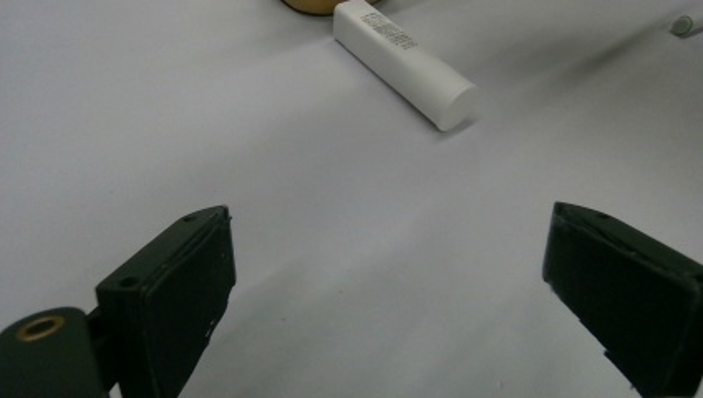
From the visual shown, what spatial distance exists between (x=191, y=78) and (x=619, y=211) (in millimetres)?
206

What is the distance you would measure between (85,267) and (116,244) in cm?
1.1

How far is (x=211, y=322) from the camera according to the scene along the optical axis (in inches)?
3.09

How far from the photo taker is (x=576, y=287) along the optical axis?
0.258 feet

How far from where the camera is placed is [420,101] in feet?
0.546

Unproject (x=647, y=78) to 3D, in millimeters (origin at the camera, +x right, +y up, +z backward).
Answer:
(180, 73, -216)

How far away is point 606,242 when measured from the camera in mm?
70

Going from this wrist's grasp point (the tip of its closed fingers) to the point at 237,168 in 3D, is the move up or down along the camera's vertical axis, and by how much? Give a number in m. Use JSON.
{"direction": "up", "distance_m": 0.019}

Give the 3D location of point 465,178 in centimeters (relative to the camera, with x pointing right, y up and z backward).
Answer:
(5.0, 0.9, -15.6)

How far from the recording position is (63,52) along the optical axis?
0.574 feet

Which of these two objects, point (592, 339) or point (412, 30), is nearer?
point (592, 339)

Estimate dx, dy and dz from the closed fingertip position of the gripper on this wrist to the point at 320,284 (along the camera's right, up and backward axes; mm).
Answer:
(-21, -23, -11)

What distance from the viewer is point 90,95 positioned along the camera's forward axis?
0.528ft

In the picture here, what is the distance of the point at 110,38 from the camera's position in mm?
184

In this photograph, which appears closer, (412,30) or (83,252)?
(83,252)

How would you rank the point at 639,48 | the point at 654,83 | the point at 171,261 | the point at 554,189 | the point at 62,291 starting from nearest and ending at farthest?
the point at 171,261 → the point at 62,291 → the point at 554,189 → the point at 654,83 → the point at 639,48

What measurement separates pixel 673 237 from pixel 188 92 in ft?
0.735

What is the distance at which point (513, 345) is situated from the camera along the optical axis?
11.8 cm

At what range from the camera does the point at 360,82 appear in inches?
7.30

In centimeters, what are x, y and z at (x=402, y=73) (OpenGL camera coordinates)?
(2.4, 5.9, -16.9)

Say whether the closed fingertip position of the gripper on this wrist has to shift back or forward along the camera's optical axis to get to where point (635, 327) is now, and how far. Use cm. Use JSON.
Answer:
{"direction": "back", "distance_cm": 4.7}

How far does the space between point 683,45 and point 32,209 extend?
1.233 feet

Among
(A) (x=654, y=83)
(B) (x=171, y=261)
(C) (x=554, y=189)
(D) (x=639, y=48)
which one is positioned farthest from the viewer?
(D) (x=639, y=48)

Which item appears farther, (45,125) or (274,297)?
(45,125)

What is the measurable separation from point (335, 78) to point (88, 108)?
113 mm

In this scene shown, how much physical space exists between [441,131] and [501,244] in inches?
2.40

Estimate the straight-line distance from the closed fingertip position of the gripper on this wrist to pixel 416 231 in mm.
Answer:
31
